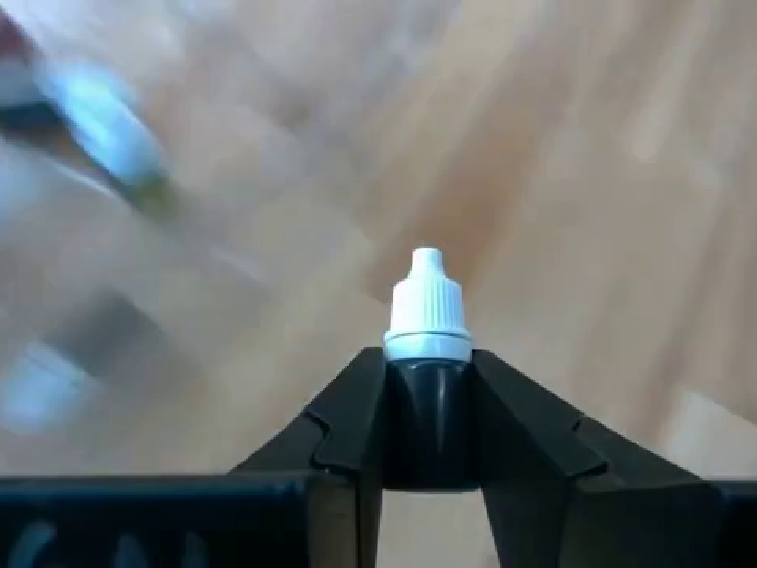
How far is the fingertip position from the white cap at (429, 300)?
approximately 1.8 centimetres
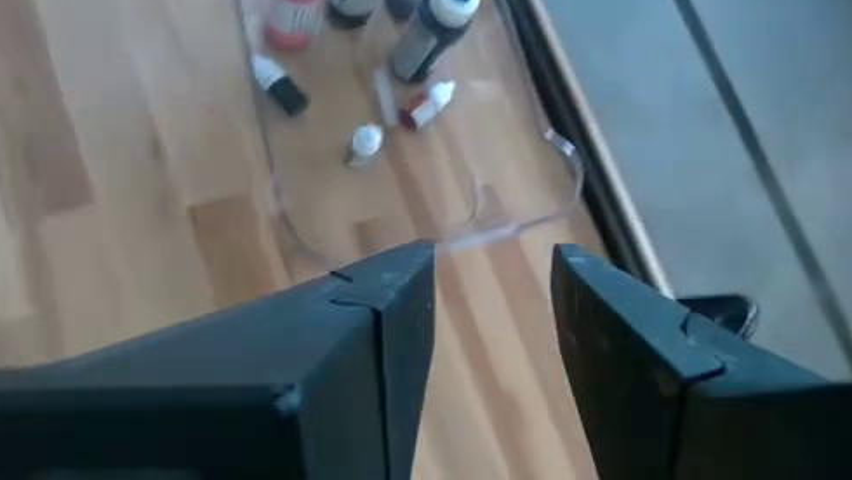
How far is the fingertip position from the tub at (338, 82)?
approximately 31.3 centimetres
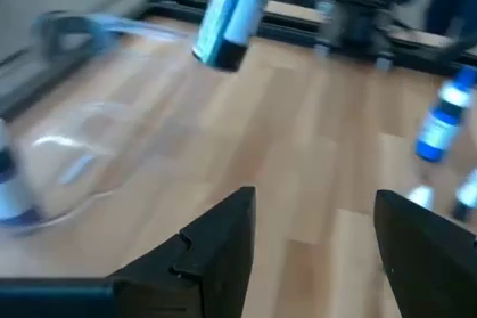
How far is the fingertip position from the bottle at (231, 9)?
approximately 18.2 centimetres
